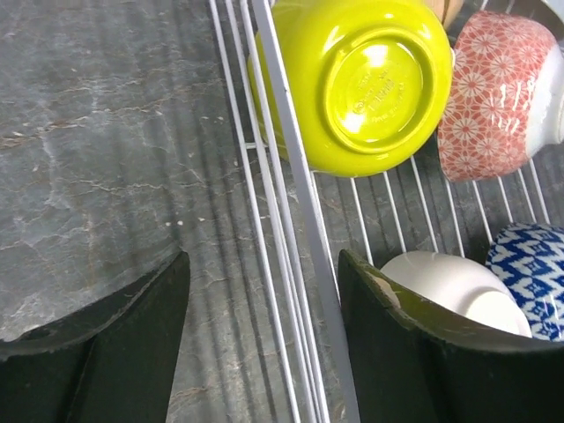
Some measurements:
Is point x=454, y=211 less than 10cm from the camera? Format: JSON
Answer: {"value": false}
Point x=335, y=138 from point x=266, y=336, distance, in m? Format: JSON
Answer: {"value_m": 0.135}
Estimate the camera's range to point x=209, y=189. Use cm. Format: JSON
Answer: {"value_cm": 24.4}
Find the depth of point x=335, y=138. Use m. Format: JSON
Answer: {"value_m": 0.174}
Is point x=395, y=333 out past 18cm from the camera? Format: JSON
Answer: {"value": false}
